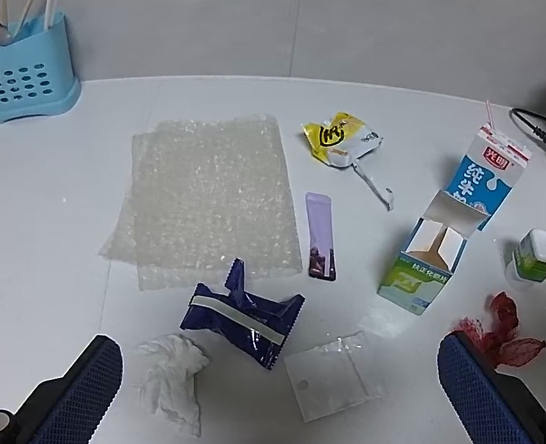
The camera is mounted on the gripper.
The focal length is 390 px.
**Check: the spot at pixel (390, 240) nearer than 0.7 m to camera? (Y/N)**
Y.

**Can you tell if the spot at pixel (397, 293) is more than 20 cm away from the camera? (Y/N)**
Y.

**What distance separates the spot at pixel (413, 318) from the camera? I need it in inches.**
13.9 in.

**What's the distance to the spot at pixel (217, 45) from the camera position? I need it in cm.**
52.3 cm.

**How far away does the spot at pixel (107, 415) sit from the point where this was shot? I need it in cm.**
27.5 cm.

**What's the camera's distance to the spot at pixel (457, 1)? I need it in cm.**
46.0 cm.

